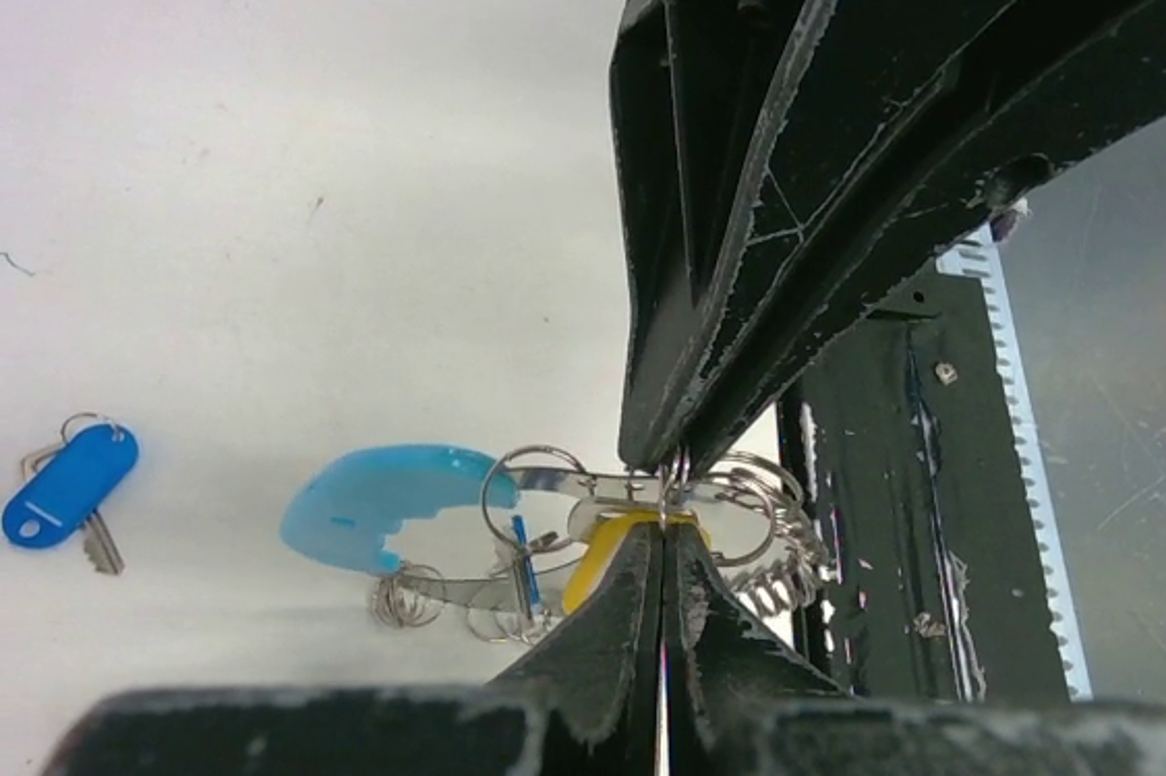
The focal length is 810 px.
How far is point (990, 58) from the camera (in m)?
0.096
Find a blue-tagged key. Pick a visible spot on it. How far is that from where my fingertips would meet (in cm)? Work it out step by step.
Where the fingertips would meet: pixel (662, 537), depth ≈ 14.9 cm
Blue-tagged key: pixel (98, 456), depth ≈ 27.5 cm
Forward = object depth - fingertip depth = 27.5 - 14.9 = 12.6 cm
Right of the fingertips ≈ -19.6 cm
Down from the fingertips ≈ -1.1 cm
Straight-line distance = √(forward² + right² + down²) = √(12.6² + (-19.6)² + (-1.1)²) = 23.3 cm
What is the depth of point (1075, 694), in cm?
35.5
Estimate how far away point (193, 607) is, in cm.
27.2
